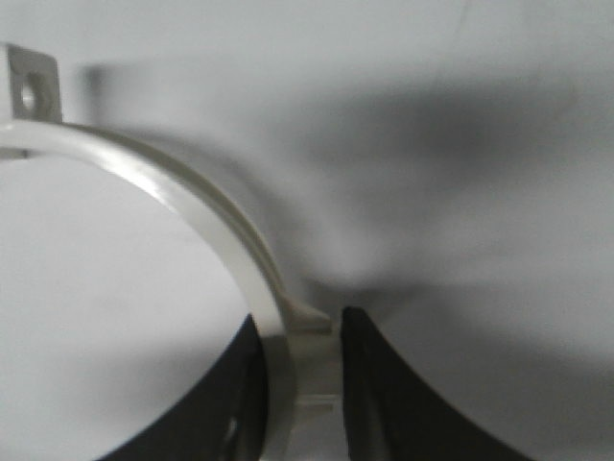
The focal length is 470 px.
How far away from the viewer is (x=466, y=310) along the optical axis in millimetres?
126

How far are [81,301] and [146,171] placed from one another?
5.6 cm

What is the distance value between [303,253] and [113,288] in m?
0.05

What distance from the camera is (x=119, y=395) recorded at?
0.13m

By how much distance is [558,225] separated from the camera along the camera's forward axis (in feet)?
0.40

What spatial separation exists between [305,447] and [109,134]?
0.316ft

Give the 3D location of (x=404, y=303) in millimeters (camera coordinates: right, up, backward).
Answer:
(27, -23, -126)

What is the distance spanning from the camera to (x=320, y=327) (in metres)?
0.10

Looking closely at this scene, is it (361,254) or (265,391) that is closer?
(265,391)

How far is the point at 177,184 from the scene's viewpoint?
0.311 feet

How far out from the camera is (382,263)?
126 mm

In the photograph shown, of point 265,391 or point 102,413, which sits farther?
point 102,413

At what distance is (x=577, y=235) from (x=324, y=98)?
0.07m

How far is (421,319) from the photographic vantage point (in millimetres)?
126

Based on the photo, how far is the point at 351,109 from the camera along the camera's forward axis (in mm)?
122

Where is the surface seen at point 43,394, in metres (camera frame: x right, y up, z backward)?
(-0.073, -0.049, -0.134)

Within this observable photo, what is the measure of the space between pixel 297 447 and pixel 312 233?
60 mm

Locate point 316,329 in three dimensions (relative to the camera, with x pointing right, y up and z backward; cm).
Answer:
(0.3, -2.4, -10.2)

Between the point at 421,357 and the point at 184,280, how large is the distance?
0.07m

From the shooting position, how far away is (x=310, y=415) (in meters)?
0.10

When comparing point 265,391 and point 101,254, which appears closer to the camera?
point 265,391
